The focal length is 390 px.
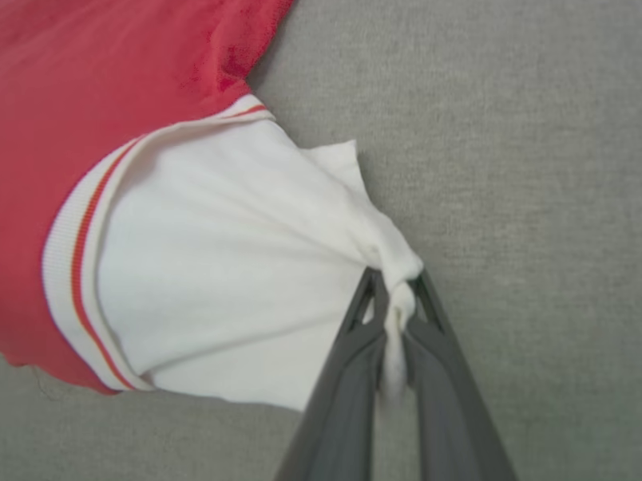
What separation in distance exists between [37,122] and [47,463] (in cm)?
17.5

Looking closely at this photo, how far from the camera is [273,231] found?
14.9 cm

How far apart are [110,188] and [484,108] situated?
0.16m

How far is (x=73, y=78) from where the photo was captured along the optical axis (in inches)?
9.63

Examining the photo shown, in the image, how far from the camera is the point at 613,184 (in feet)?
0.44

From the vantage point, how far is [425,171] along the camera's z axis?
158mm

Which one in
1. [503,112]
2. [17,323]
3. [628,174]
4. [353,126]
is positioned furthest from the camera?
[17,323]

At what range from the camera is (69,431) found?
0.588 ft

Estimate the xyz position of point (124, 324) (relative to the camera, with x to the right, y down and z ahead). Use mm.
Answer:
(-77, 34, 169)

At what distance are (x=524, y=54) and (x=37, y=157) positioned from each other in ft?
0.82

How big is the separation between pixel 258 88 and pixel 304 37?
0.04 m

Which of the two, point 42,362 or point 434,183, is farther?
point 42,362

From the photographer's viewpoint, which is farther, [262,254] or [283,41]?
[283,41]

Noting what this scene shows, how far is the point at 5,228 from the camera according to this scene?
217 mm

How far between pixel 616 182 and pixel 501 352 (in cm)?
8.0

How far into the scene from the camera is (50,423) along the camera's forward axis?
183 mm

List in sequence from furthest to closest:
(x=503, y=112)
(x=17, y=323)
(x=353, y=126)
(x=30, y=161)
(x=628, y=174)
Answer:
(x=30, y=161) → (x=17, y=323) → (x=353, y=126) → (x=503, y=112) → (x=628, y=174)

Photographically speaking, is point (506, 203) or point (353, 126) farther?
point (353, 126)

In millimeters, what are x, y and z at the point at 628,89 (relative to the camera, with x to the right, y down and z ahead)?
(128, -64, 144)

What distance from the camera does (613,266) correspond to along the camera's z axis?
0.12 meters

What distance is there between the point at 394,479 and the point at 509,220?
0.340 ft

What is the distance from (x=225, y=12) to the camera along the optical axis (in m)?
0.22

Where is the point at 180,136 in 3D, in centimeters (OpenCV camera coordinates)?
(-6.1, -4.7, 18.7)
